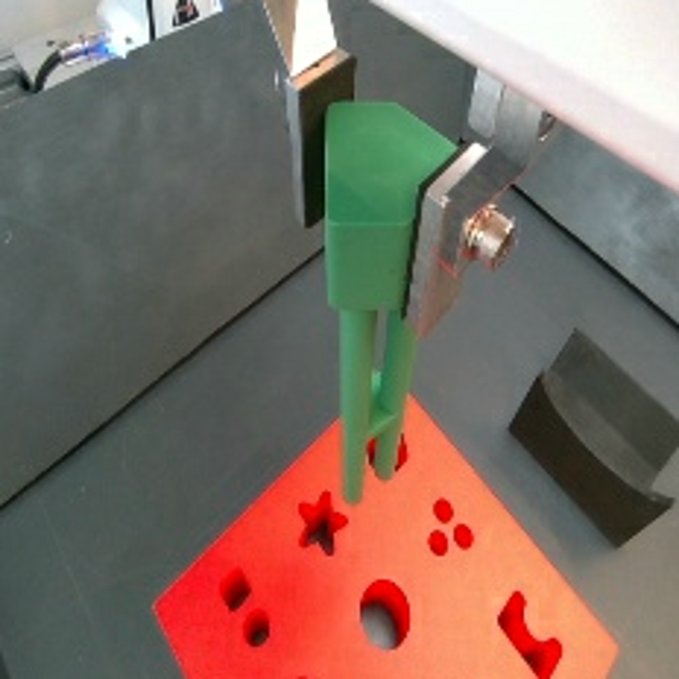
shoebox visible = False.
proximity winner the surface at (x=133, y=317) vs the surface at (x=604, y=171) = The surface at (x=133, y=317).
d(the surface at (x=575, y=185), the red block @ (x=417, y=610)) = 0.428 metres.
the surface at (x=501, y=396) depth (from camera) = 0.455 metres.
